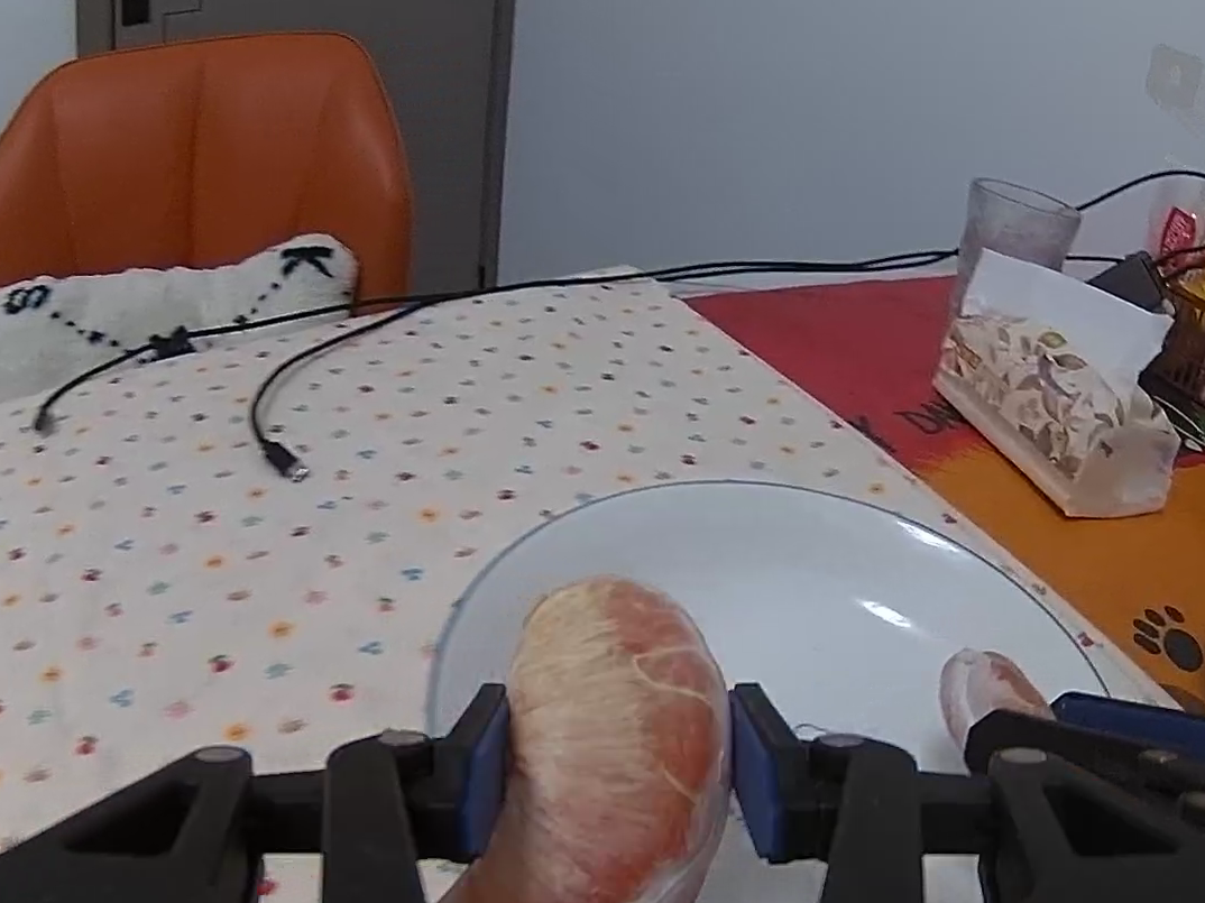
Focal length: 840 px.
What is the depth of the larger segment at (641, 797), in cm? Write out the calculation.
Real size ≈ 3.6 cm
Edge pixels: (510, 758), (725, 823)
Apparent size = sqrt((725 - 510)^2 + (823 - 758)^2) = 225 px
Depth = focal length * real size / apparent size = 840 * 3.6 / 225 = 13.4 cm
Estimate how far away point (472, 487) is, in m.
0.35
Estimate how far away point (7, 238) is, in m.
0.60
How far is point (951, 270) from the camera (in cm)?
73.0
